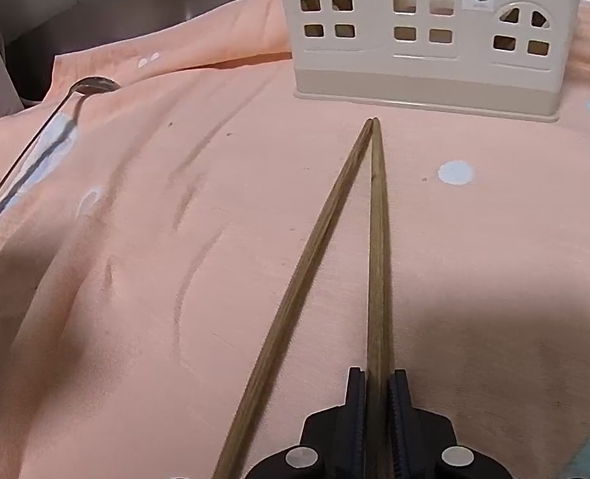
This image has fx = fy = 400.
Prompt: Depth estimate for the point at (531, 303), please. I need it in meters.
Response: roughly 0.134 m

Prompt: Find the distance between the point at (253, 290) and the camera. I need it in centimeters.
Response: roughly 16.4 cm

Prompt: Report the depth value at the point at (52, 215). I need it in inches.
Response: roughly 9.6 in

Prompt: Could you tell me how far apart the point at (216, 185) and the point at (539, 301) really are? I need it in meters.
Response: roughly 0.172 m

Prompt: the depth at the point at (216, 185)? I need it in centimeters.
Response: roughly 22.0 cm

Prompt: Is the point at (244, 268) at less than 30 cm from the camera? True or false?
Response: true

